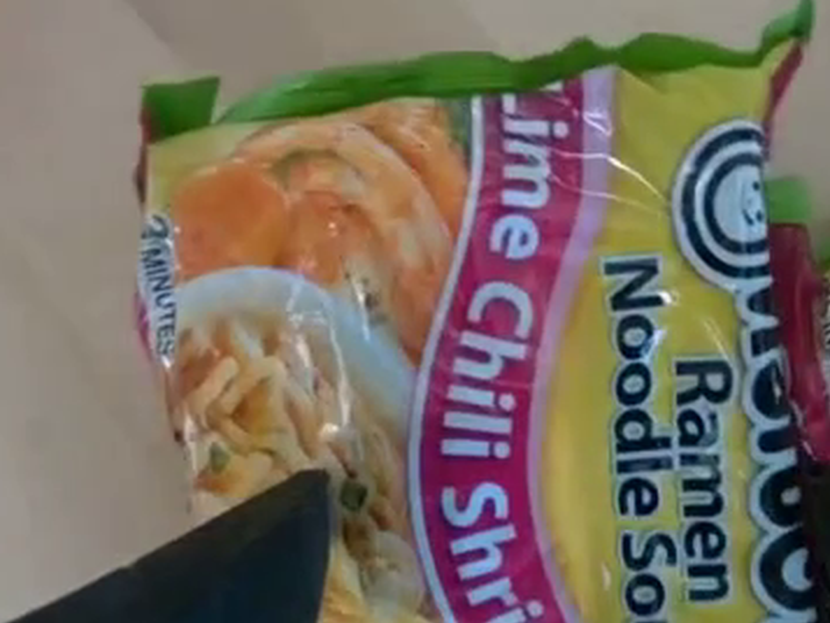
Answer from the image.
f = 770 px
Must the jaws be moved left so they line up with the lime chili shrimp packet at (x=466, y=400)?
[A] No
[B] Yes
B
